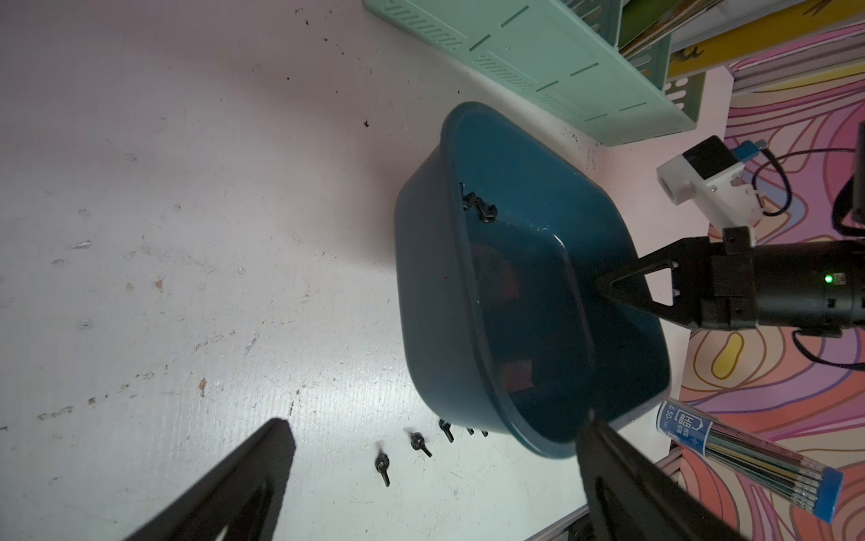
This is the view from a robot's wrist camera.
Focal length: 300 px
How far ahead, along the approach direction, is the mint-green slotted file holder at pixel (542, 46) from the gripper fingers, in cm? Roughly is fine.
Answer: 20 centimetres
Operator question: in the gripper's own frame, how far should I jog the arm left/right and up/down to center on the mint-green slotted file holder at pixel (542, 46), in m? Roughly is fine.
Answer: Right: 0.08 metres, then up: 0.12 metres
